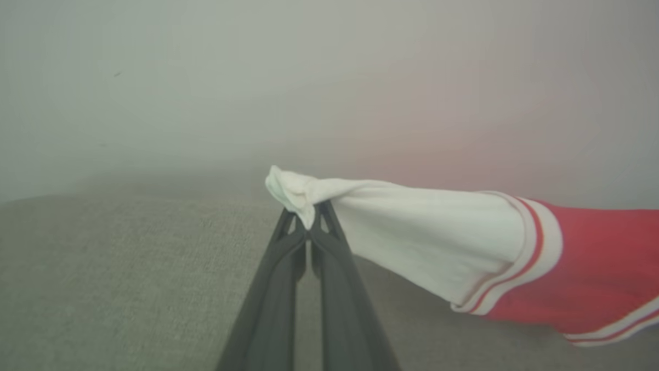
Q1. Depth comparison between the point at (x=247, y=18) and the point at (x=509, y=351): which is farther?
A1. the point at (x=247, y=18)

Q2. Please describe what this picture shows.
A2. A dark two-jawed gripper holds the end of a white and red piece of fabric above a greyish surface, with a pale wall behind it.

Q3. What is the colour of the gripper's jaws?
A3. The gripper's jaws are dark grey.

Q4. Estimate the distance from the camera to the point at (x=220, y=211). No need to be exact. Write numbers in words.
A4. twenty-three centimetres

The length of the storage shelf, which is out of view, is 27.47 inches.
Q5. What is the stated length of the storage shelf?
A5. The stated length of the storage shelf is 27.47 inches.

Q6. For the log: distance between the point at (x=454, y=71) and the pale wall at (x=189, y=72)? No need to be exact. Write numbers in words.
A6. twenty-nine centimetres

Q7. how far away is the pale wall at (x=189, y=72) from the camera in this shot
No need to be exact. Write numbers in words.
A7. thirty centimetres

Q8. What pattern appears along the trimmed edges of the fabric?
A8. Red and white stripes

